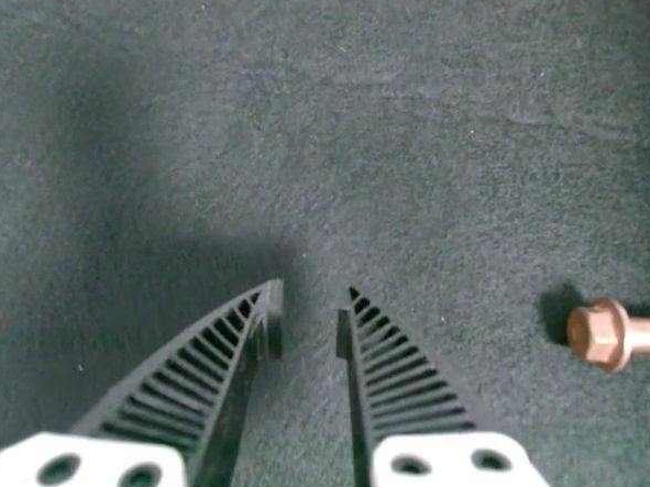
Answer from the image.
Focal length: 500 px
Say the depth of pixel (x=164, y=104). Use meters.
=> 0.173 m
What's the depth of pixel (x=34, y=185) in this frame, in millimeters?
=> 167 mm
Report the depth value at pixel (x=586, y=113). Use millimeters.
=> 168 mm
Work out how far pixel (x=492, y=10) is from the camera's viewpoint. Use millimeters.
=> 179 mm
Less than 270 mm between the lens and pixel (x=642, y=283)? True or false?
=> true
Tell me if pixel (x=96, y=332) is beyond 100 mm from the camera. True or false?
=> true
